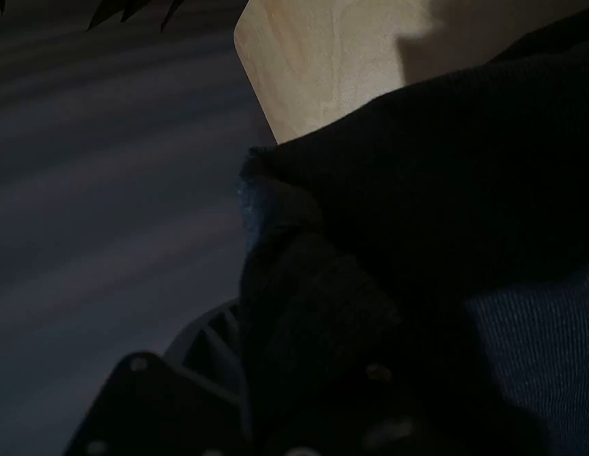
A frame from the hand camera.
The camera sees pixel [7, 423] at a depth of 0.54 m.
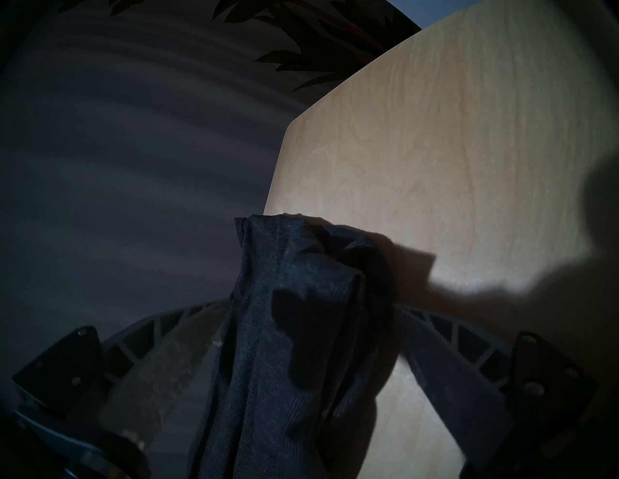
The camera sees pixel [454, 451] at a depth of 0.07 m.
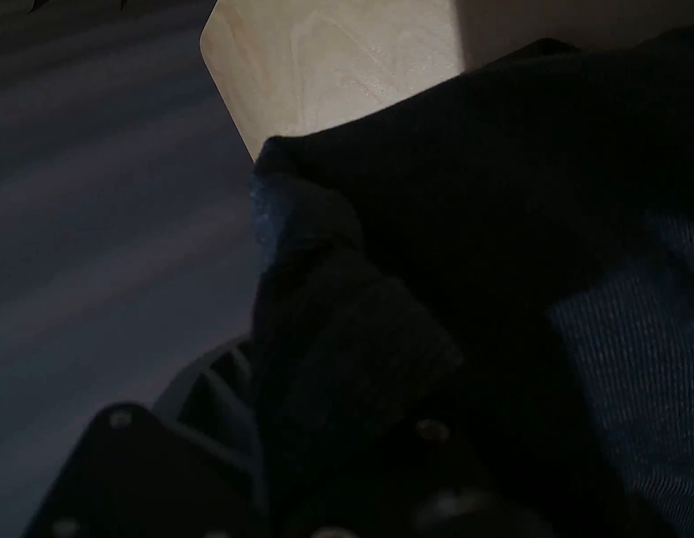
The camera sees pixel [317, 108] at a depth of 0.29 m.
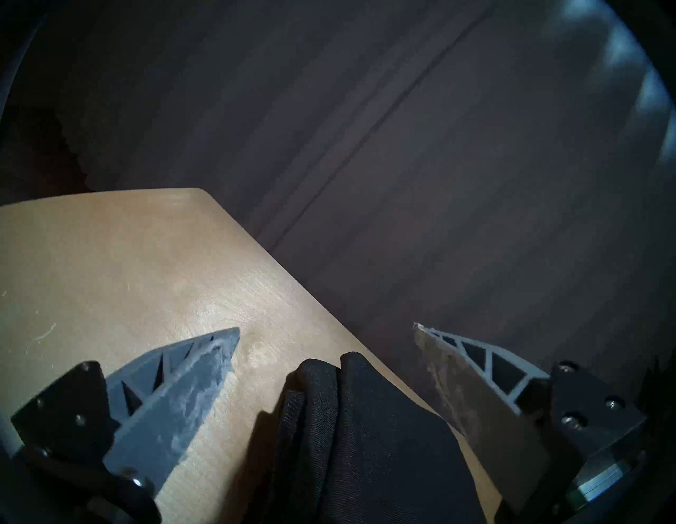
The camera sees pixel [571, 163] at a depth of 0.71 m.
